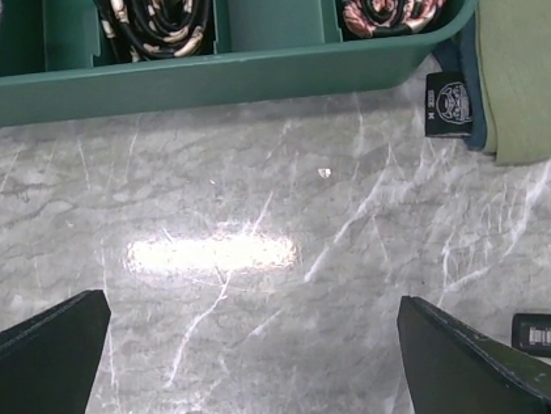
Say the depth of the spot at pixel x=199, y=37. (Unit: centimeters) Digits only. 25.8
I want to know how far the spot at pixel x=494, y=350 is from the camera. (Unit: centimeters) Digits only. 9.8
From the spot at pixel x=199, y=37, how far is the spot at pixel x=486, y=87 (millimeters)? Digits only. 166
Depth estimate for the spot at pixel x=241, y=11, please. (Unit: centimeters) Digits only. 33.2
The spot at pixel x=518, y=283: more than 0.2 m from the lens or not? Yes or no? Yes
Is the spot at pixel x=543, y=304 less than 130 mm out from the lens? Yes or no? No
